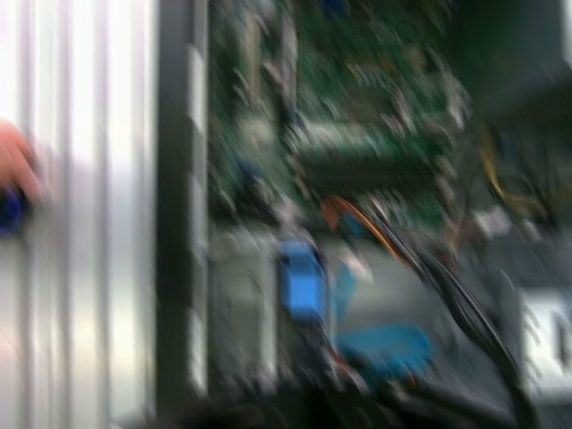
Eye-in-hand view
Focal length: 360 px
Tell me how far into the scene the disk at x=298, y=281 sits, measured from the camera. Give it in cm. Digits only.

21.3

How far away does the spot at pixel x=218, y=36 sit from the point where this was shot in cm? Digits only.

36.1

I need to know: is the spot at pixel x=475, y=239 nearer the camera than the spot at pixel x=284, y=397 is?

no

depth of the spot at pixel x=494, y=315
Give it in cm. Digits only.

35.9

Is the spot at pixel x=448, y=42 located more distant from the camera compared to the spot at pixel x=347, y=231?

yes

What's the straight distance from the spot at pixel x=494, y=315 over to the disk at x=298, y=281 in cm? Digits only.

26.0

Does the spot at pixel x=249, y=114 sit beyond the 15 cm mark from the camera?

yes

